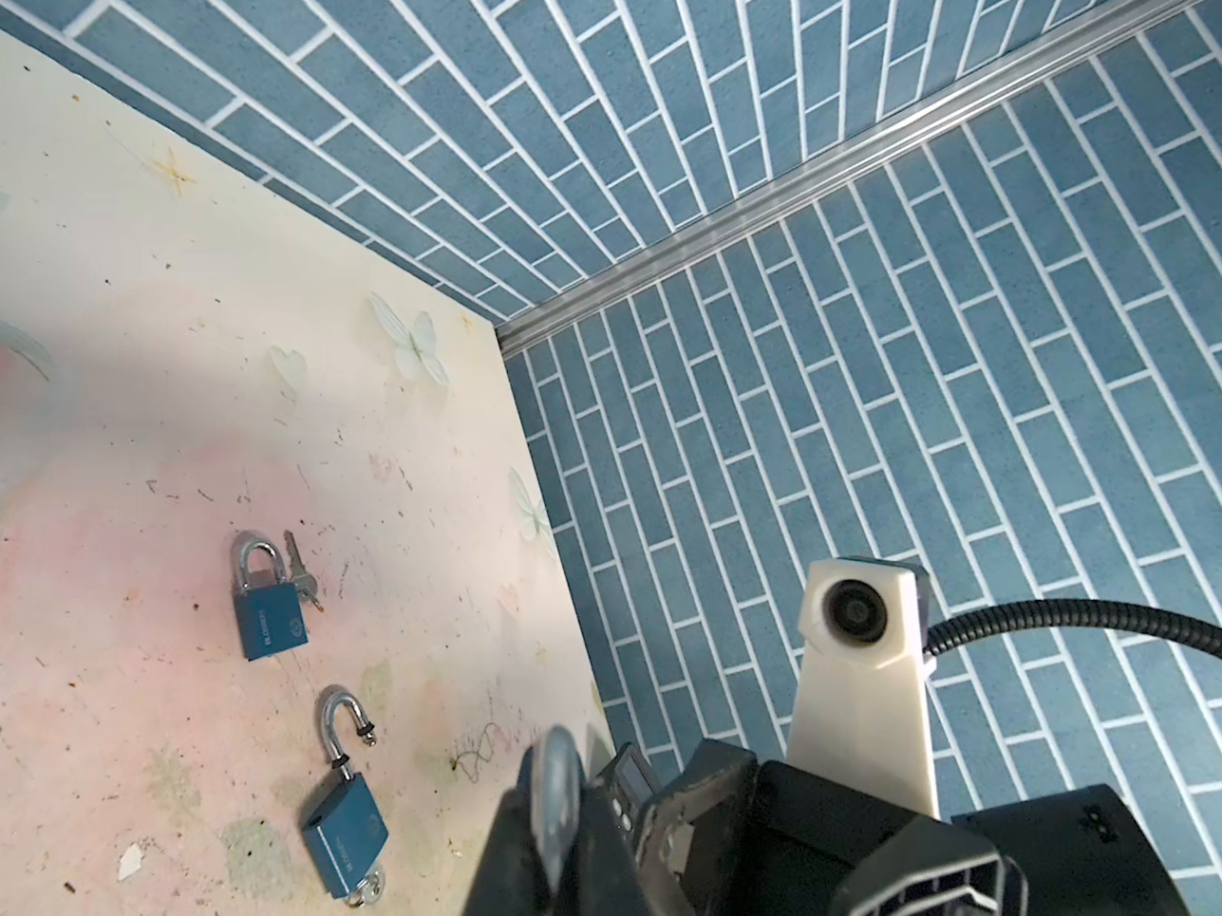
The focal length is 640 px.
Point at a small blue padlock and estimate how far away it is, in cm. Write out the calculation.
Position in the image: (267, 599)
Endpoints: (256, 531), (276, 652)
Size in the image = √((276 - 256)² + (652 - 531)²) = 123 px
True size ≈ 6.7 cm
Distance from the camera = focal length × true size / size in the image = 640 × 6.7 / 123 = 34.9 cm
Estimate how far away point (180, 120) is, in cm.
44.2
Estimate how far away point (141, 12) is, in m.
0.370
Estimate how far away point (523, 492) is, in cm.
75.1
